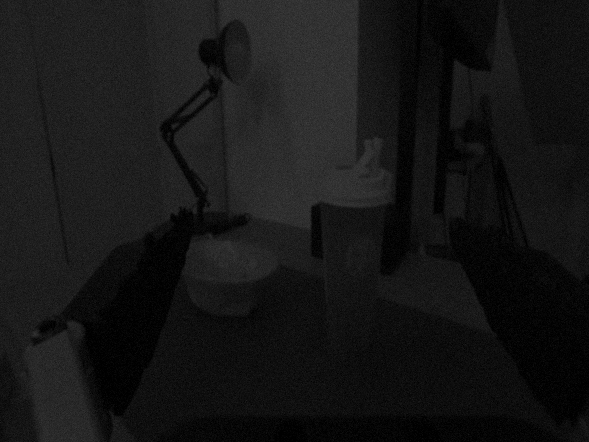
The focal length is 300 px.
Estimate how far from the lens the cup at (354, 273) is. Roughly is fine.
14 inches
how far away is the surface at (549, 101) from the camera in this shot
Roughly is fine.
56 inches
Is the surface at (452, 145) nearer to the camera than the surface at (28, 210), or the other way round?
The surface at (28, 210)
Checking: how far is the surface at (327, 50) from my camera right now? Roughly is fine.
32 inches
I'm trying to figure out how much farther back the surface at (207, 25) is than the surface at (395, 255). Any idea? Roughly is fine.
16 inches
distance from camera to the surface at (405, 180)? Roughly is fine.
34 inches
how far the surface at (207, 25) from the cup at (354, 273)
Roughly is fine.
38 inches
